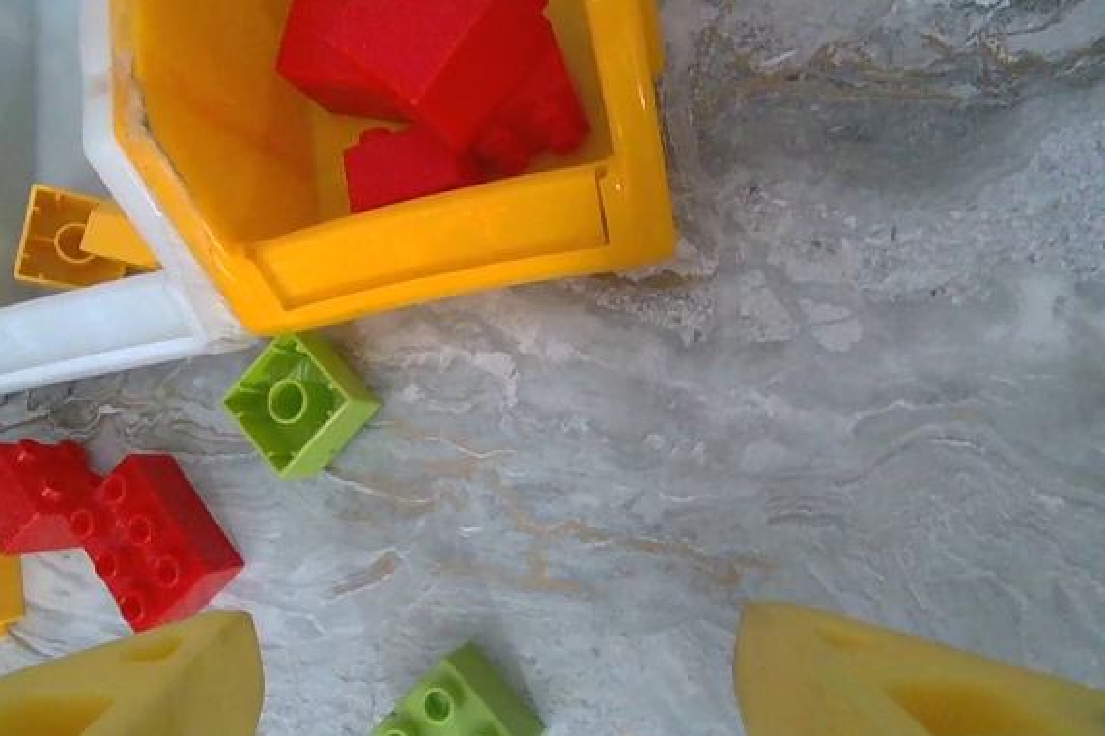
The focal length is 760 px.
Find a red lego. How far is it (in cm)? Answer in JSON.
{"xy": [20, 487], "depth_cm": 23.2}
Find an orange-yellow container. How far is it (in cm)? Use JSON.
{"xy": [236, 155], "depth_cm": 20.3}
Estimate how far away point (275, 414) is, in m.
0.22
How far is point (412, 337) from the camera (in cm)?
23.2
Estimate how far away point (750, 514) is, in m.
0.20
